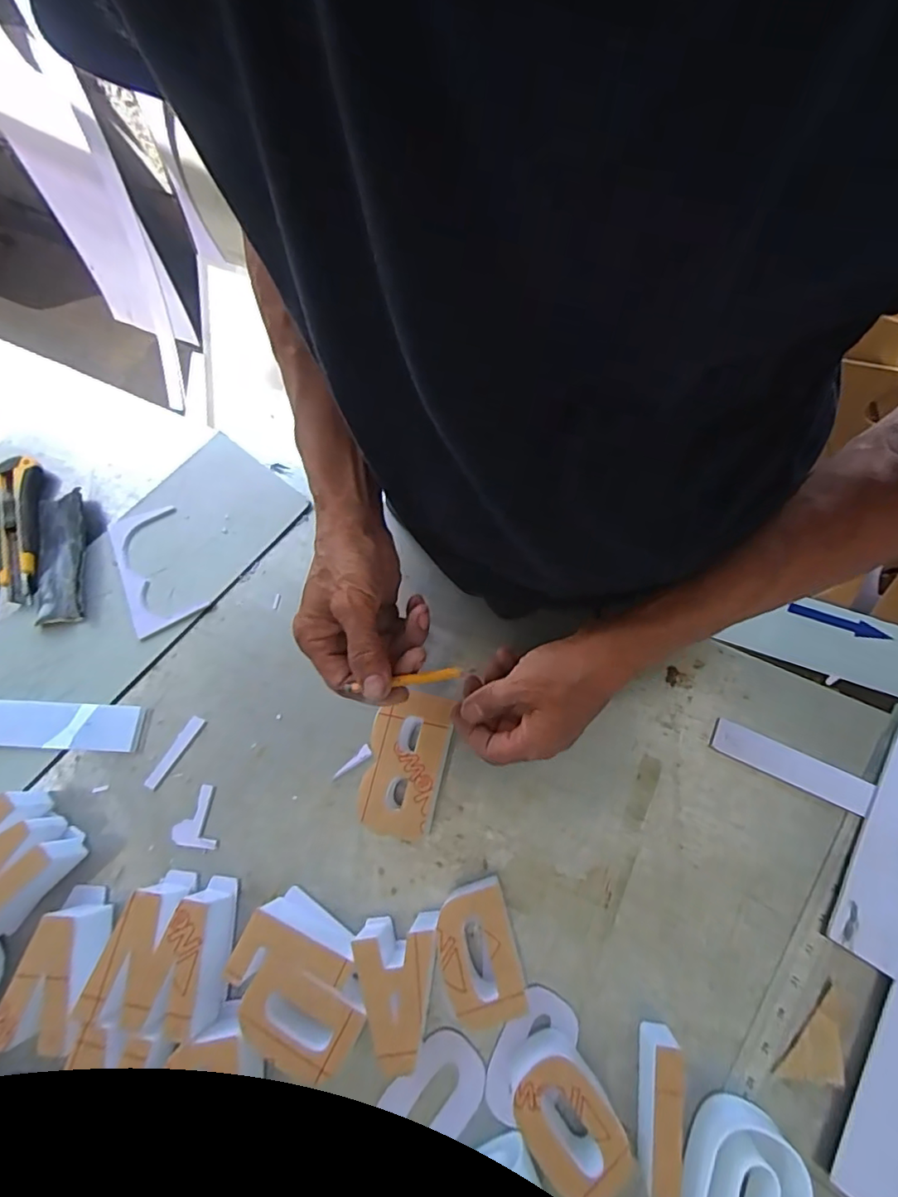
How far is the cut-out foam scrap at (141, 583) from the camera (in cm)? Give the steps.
Edge pixels: (135, 513), (172, 626)
Actual size: about 11.5 cm
Size in pixels = sqrt((172 - 135)^2 + (626 - 513)^2) = 119 px
Focal length: about 550 px
Distance from the camera = focal length * actual size / size in pixels = 550 * 11.5 / 119 = 53.2 cm
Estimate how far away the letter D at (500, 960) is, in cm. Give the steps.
Edge pixels: (462, 886), (499, 1026)
Actual size: about 10.7 cm
Size in pixels = sqrt((499 - 462)^2 + (1026 - 886)^2) = 145 px
Distance from the camera = focal length * actual size / size in pixels = 550 * 10.7 / 145 = 40.6 cm
